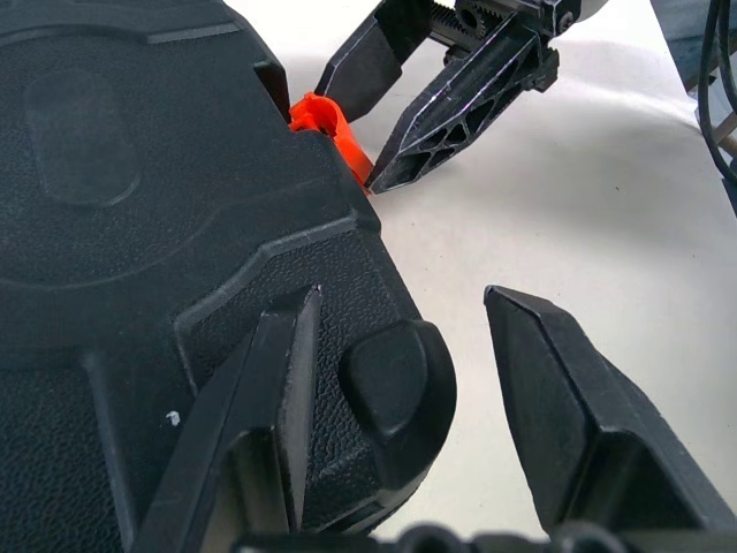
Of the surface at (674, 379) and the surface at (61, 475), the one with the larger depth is the surface at (674, 379).
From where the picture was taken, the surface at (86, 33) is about 14.4 centimetres away.
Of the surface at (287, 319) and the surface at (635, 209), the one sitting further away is the surface at (635, 209).
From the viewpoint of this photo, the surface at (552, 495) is 7.1 centimetres away.
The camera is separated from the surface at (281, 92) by 16.2 centimetres.
